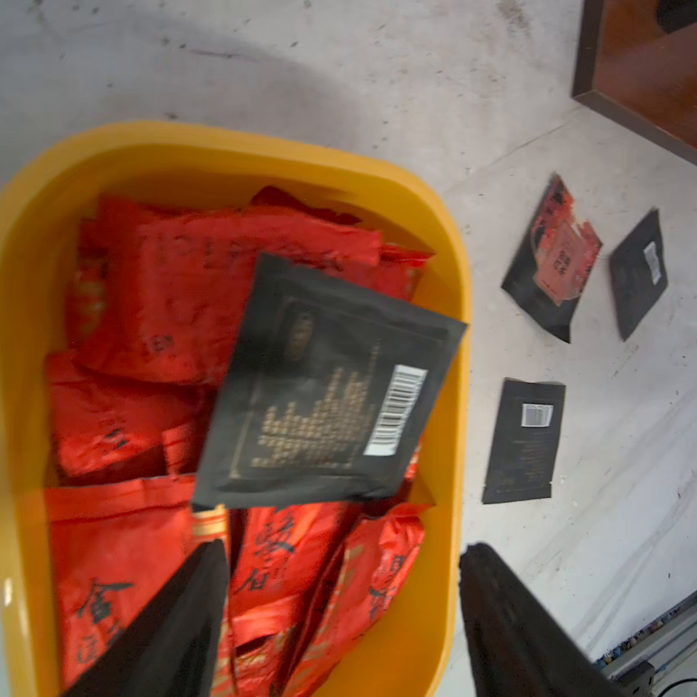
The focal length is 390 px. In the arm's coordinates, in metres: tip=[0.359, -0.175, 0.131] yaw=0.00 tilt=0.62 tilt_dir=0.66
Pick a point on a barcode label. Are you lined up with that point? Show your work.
Barcode label: pixel (406, 381)
Spot straight below the gripper: (281, 485)
Gap right in the picture ≈ 0.048 m
Gap up in the picture ≈ 0.031 m
Picture right, in the arm's axes = (cos(yaw), sin(yaw)) = (cos(0.00), sin(0.00)) = (1.000, 0.000)
Picture up, in the arm's axes = (-sin(yaw), cos(yaw)) = (0.000, 1.000)
Move = gap right * picture right + gap up * picture up = 0.048 * (1.000, 0.000) + 0.031 * (0.000, 1.000) = (0.048, 0.031) m
New position = tip + move = (0.359, -0.175) + (0.048, 0.031) = (0.407, -0.144) m
Distance to move = sqrt(0.048^2 + 0.031^2) = 0.057 m
Lined up (within 0.02 m)? 0.057 >= 0.02, so no
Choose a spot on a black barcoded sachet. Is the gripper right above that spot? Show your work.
Black barcoded sachet: pixel (341, 364)
Spot straight below the gripper: (281, 485)
Gap right in the picture ≈ 0.018 m
Gap up in the picture ≈ 0.040 m
Picture right, in the arm's axes = (cos(yaw), sin(yaw)) = (cos(0.00), sin(0.00)) = (1.000, 0.000)
Picture up, in the arm's axes = (-sin(yaw), cos(yaw)) = (0.000, 1.000)
Move = gap right * picture right + gap up * picture up = 0.018 * (1.000, 0.000) + 0.040 * (0.000, 1.000) = (0.018, 0.040) m
New position = tip + move = (0.359, -0.175) + (0.018, 0.040) = (0.377, -0.135) m
Distance to move = sqrt(0.018^2 + 0.040^2) = 0.044 m
Lined up (within 0.02 m)? 0.044 >= 0.02, so no
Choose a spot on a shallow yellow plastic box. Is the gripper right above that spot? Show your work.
Shallow yellow plastic box: pixel (151, 161)
Spot straight below the gripper: (281, 485)
Gap right in the picture ≈ -0.035 m
Gap up in the picture ≈ 0.098 m
Picture right, in the arm's axes = (cos(yaw), sin(yaw)) = (cos(0.00), sin(0.00)) = (1.000, 0.000)
Picture up, in the arm's axes = (-sin(yaw), cos(yaw)) = (0.000, 1.000)
Move = gap right * picture right + gap up * picture up = -0.035 * (1.000, 0.000) + 0.098 * (0.000, 1.000) = (-0.035, 0.098) m
New position = tip + move = (0.359, -0.175) + (-0.035, 0.098) = (0.324, -0.077) m
Distance to move = sqrt((-0.035)^2 + 0.098^2) = 0.104 m
Lined up (within 0.02 m)? 0.104 >= 0.02, so no
